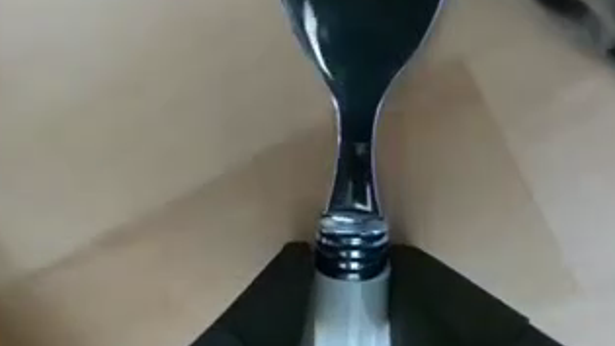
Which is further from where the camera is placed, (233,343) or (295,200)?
(295,200)

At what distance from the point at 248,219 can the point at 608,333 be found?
0.06m

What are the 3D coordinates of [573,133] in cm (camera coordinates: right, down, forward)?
(3.8, -0.6, 9.2)

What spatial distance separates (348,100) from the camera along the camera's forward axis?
0.310 ft

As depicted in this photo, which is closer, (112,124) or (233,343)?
(233,343)

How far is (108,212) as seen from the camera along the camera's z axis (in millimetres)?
111

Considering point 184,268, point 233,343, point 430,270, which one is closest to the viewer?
point 233,343

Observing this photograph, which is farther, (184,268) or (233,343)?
(184,268)

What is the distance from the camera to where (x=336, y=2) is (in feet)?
0.29

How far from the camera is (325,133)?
98 millimetres

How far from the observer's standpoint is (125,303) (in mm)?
120

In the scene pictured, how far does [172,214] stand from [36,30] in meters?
0.04

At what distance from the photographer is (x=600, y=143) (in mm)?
92

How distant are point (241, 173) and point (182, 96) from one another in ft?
0.05

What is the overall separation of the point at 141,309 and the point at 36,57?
0.05 meters

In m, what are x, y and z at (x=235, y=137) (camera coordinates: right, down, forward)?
(-0.012, -0.006, 0.101)

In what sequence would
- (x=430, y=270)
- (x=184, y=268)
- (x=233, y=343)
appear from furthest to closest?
(x=184, y=268)
(x=430, y=270)
(x=233, y=343)

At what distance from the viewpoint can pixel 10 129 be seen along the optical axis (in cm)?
10.7

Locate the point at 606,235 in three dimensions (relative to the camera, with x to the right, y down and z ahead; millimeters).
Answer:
(46, 10, 98)

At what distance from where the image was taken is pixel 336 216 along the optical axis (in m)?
0.10

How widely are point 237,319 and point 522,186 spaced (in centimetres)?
4.9

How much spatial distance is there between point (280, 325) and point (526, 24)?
0.169 feet

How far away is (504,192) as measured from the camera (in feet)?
0.32
